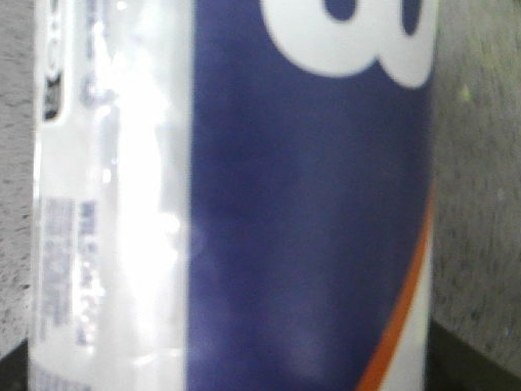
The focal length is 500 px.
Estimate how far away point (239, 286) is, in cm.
6.5
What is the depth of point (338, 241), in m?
0.068
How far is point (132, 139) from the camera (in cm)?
6.5
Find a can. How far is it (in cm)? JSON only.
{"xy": [232, 201], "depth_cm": 6.4}
